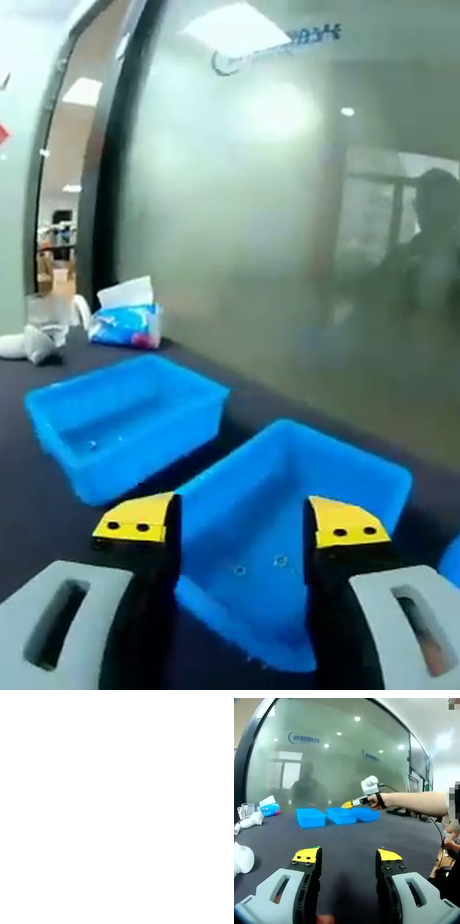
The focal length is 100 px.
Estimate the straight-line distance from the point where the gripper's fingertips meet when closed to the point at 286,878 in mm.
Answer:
88

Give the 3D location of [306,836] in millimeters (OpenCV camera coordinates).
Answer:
(-161, 100, 367)

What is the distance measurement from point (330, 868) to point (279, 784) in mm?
613

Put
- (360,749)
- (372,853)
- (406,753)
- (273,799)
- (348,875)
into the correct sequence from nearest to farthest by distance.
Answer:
(348,875) < (372,853) < (273,799) < (360,749) < (406,753)

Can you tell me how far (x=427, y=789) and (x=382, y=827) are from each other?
48.49 inches

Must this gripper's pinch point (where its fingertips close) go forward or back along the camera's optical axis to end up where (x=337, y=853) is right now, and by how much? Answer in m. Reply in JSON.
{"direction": "forward", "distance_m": 0.152}

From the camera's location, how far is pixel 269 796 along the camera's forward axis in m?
0.514

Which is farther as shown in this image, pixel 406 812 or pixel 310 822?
pixel 406 812

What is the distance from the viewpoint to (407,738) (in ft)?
3.808

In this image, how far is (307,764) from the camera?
609 mm

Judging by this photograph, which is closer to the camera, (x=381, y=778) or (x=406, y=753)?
(x=381, y=778)

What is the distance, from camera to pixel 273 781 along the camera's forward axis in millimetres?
511

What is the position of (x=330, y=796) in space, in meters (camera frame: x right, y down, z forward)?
(-0.121, -0.110, 0.729)

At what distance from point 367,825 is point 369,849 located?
9.81 inches

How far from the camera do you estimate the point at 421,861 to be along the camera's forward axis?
0.192 metres

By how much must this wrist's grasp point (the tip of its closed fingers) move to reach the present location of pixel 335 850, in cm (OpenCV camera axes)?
(-3.7, 7.4, 16.8)

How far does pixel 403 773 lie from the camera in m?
1.149

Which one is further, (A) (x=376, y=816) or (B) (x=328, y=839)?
(A) (x=376, y=816)

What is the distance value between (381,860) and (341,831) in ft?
1.251

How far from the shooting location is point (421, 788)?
1.130 meters

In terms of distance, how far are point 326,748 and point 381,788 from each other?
2.125ft

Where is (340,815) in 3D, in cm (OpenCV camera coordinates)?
(-3.1, 2.1, 48.0)

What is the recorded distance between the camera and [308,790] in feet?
2.116

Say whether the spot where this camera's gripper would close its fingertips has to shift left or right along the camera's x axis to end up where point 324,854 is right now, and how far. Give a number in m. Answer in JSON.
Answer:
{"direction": "left", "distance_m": 0.067}

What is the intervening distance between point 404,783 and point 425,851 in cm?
119.7

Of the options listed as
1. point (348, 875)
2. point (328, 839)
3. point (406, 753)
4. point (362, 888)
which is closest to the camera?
point (362, 888)

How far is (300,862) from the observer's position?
7.1 centimetres
